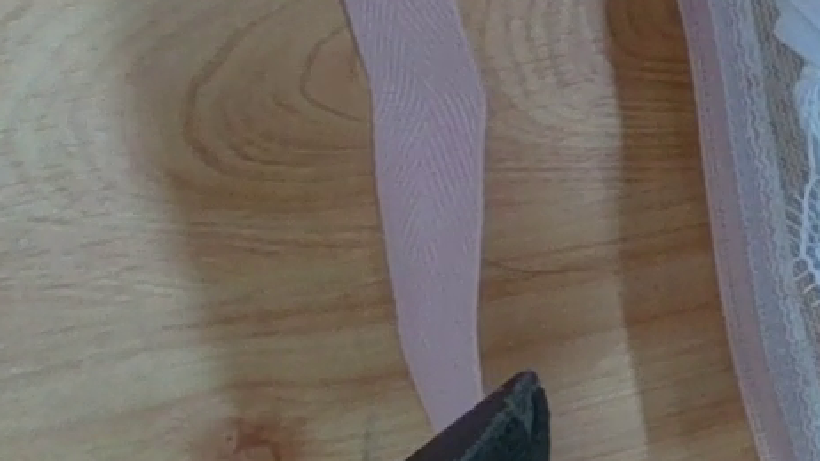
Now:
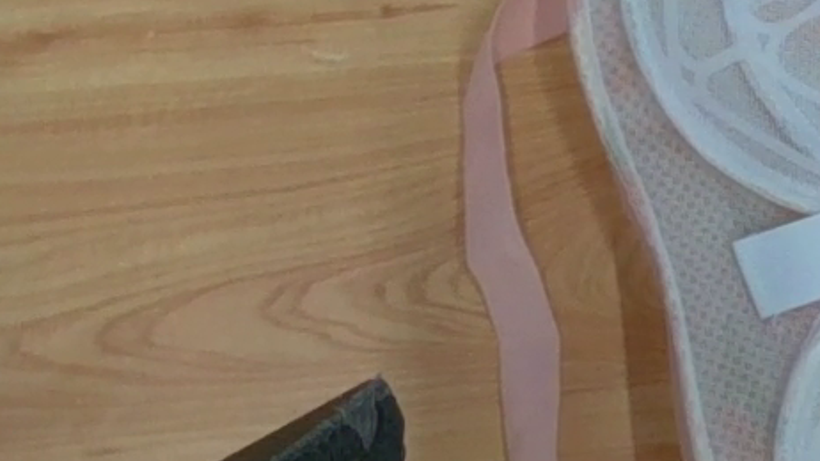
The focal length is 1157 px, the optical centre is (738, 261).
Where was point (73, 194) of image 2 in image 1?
out of view
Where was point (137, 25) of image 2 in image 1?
out of view
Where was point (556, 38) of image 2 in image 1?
out of view
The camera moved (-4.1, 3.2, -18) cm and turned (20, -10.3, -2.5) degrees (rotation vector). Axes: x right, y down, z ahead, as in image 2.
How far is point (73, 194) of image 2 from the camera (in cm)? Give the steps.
Match in image 1: out of view, so can't triangulate
Estimated depth ≈ 31.1 cm
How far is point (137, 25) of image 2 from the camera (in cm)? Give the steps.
Match in image 1: out of view, so can't triangulate
Estimated depth ≈ 31.9 cm
